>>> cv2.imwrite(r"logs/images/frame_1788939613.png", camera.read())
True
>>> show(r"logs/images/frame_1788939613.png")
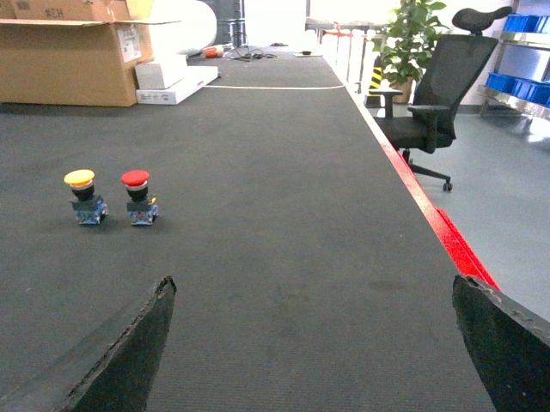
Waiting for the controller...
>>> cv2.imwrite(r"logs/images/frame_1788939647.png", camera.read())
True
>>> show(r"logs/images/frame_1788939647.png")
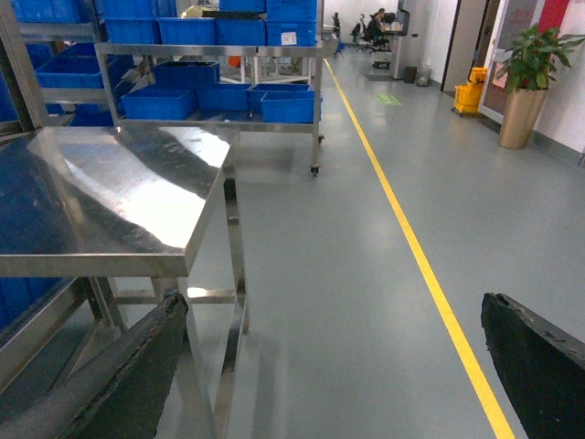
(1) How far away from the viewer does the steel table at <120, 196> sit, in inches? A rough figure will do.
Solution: Estimated at 26 inches.
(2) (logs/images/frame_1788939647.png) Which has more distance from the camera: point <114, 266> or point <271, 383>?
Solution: Point <271, 383> lies farther out.
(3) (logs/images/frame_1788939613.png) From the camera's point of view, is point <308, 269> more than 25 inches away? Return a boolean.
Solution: False
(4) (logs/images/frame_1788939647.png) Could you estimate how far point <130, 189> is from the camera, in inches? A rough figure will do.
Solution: 26 inches from the camera.
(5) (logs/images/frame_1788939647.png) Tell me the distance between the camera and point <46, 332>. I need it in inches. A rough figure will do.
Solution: Looks like 44 inches.
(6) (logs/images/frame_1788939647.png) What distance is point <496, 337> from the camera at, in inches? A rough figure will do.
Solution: That's 4 inches.
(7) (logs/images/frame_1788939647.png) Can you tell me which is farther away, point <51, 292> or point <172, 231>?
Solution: Point <51, 292> is further.
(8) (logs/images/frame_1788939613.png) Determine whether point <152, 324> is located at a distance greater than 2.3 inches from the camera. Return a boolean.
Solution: True
